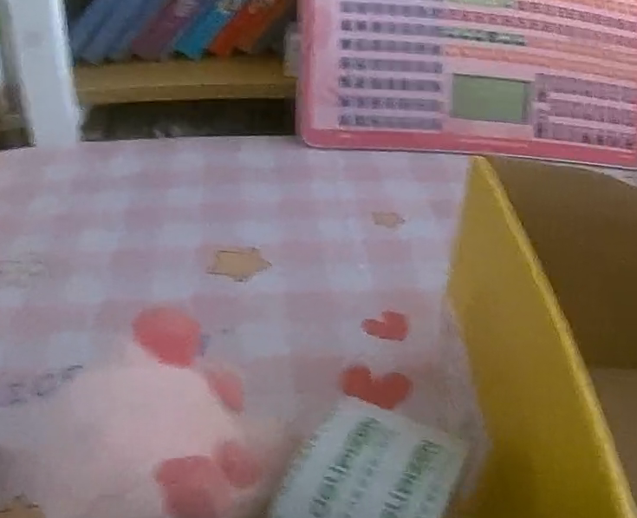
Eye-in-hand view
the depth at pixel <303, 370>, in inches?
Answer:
Around 12.7 inches.
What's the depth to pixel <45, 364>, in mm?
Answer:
Around 321 millimetres.
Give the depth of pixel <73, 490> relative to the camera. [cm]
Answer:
Around 16.5 centimetres.
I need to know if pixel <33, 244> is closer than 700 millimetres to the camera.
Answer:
Yes.
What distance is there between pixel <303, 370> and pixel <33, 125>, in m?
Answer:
Around 0.369 metres.
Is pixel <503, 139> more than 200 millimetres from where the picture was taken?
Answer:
Yes.
